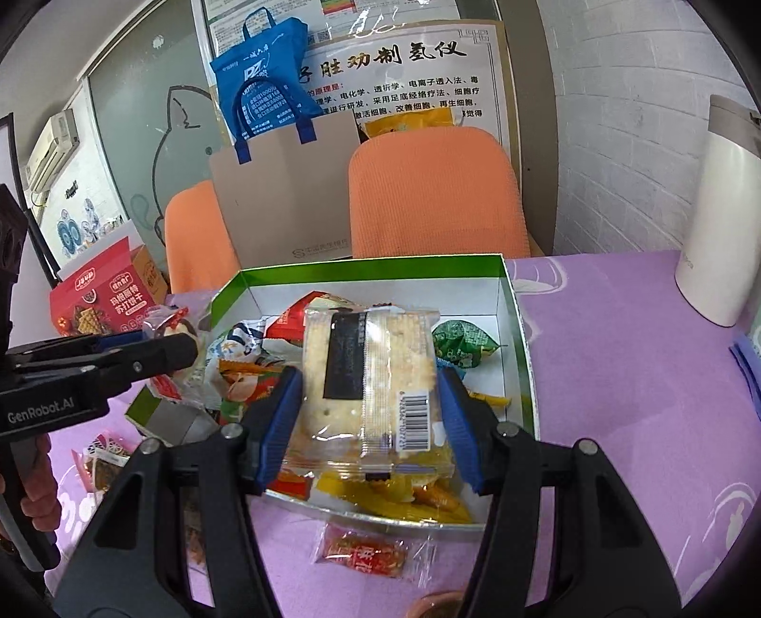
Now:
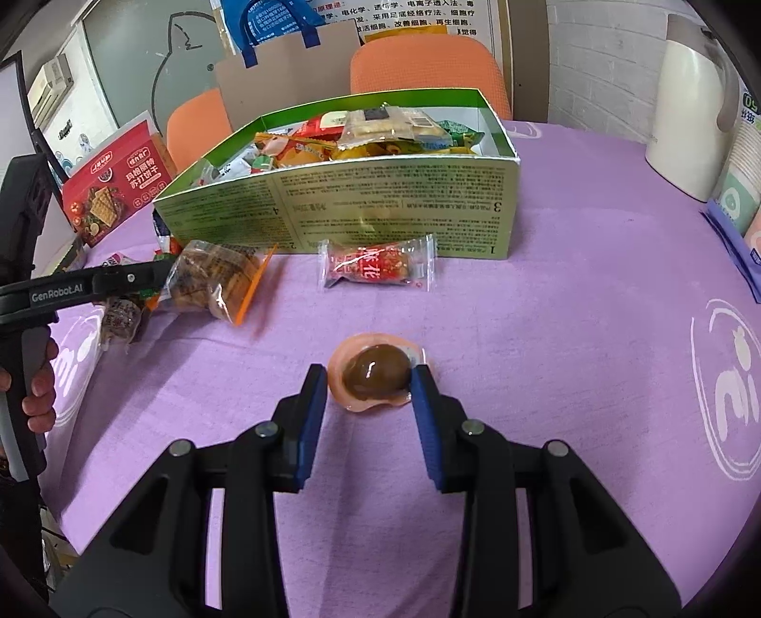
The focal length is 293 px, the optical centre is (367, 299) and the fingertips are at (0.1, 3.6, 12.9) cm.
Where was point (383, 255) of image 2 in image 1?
[377, 556]
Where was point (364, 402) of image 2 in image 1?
out of view
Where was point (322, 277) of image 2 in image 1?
[314, 555]
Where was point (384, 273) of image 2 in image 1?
[375, 570]
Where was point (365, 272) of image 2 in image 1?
[357, 566]
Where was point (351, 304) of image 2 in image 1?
[339, 584]
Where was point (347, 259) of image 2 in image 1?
[341, 552]
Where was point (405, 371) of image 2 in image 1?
out of view
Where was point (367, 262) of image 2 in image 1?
[361, 559]
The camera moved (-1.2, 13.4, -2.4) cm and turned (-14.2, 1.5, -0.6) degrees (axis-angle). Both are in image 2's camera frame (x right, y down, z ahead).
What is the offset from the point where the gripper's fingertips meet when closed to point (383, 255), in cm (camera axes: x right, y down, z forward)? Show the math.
In image 1: (377, 556)
Lens distortion: too large to triangulate
Depth: about 16.2 cm
Right of the camera = (x - centre x) * depth / focal length = (383 - 367) * 16.2 / 293 = 0.9 cm
Down from the camera = (y - centre y) * depth / focal length = (255 - 299) * 16.2 / 293 = -2.4 cm
From the fingertips = (right, down, depth) - fingertips = (0.9, -2.4, 16.2) - (0.1, 3.6, 12.9) = (0.8, -6.0, 3.3) cm
If I closed now, would that point be between the fingertips? no
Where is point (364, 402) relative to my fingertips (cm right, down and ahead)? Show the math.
In image 1: out of view, so can't triangulate
Depth: about 12.1 cm
Right of the camera = (x - centre x) * depth / focal length = (364 - 367) * 12.1 / 293 = -0.1 cm
Down from the camera = (y - centre y) * depth / focal length = (402 - 299) * 12.1 / 293 = 4.3 cm
From the fingertips = (right, down, depth) - fingertips = (-0.1, 4.3, 12.1) - (0.1, 3.6, 12.9) = (-0.2, 0.7, -0.8) cm
If I closed now, would that point be between the fingertips? yes
